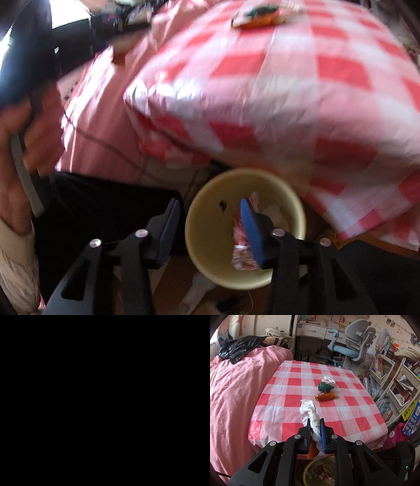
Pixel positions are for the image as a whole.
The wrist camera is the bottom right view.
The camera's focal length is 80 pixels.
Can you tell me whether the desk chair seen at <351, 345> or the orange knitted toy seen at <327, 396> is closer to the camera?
Going with the orange knitted toy.
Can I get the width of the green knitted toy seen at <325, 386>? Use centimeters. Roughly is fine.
About 5 centimeters, judging by the image.
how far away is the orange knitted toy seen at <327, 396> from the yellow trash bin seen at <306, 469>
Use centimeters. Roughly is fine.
Best guess: 30 centimeters.
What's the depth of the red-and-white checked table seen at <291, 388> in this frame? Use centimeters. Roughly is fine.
The depth is 29 centimeters.
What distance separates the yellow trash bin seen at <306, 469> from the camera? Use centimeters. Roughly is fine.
Approximately 24 centimeters.
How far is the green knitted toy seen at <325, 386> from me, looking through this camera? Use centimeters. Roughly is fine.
I'd estimate 29 centimeters.
